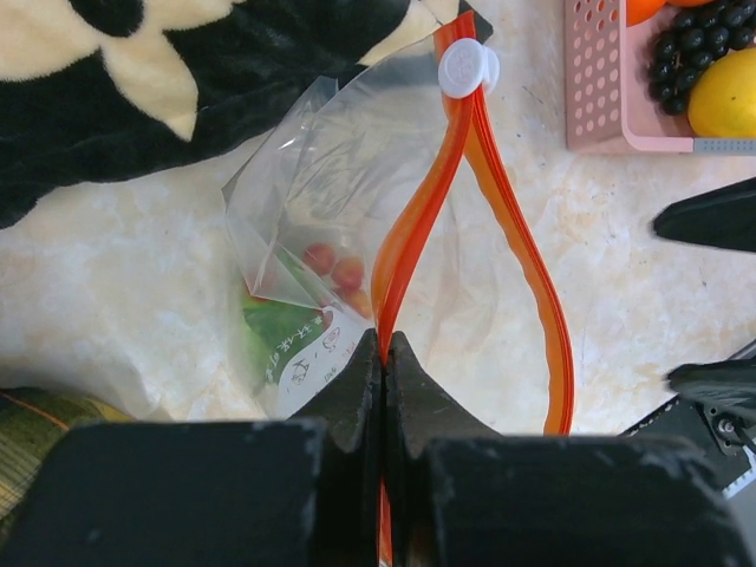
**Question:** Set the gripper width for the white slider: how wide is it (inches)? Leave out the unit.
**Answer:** 0.7

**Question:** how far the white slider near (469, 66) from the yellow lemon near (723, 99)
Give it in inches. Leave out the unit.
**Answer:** 15.3

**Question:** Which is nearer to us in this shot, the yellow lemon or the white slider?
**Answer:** white slider

